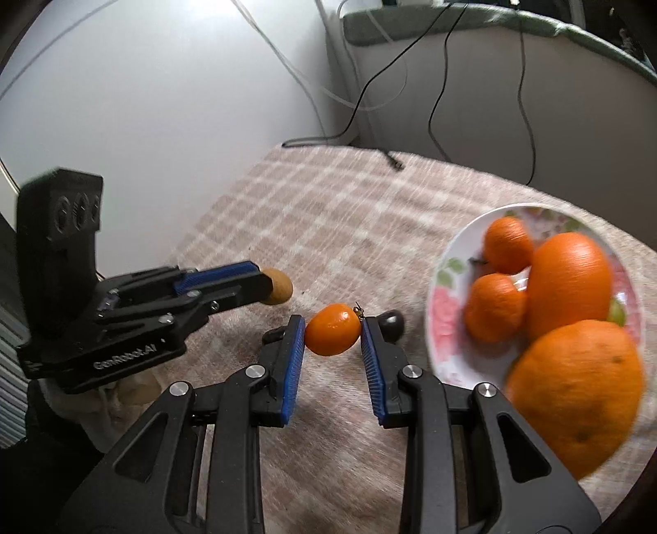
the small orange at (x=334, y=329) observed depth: 0.116 m.
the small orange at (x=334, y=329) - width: 0.028 m.
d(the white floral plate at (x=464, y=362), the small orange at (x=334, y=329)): 0.077 m.
